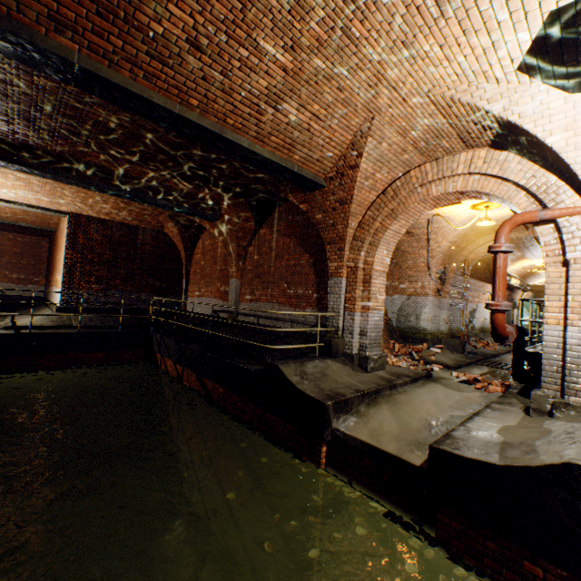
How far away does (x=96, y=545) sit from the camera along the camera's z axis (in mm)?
7477

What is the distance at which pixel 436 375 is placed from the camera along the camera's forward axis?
26.4 feet

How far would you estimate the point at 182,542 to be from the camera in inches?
284

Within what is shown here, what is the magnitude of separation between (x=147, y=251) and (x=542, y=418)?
46.9ft

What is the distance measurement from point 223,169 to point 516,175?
241 inches

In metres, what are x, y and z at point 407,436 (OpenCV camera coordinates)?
(1.80, 2.25, 4.48)

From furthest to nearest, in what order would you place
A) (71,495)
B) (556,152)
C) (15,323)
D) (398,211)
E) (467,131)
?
(15,323), (71,495), (398,211), (467,131), (556,152)

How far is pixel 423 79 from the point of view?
159 inches

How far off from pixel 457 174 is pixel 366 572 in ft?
23.0

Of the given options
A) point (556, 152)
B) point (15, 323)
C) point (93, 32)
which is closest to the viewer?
point (93, 32)

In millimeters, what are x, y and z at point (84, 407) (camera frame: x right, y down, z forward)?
(-7133, 4047, 10078)

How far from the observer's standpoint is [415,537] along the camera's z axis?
3.54 meters

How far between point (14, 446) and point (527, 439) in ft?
42.3

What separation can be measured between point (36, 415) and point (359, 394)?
10.3 metres

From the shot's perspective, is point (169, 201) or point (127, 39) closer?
point (127, 39)

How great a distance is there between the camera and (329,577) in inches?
191

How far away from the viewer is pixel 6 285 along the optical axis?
17453mm

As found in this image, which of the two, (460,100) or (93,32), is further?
(460,100)

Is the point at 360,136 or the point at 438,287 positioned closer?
the point at 360,136

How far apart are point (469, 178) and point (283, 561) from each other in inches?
316

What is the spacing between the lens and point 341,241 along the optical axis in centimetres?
736

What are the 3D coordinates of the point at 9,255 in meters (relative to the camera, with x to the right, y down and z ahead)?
(-16.94, -2.11, 17.52)

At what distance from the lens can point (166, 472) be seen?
9.38 meters
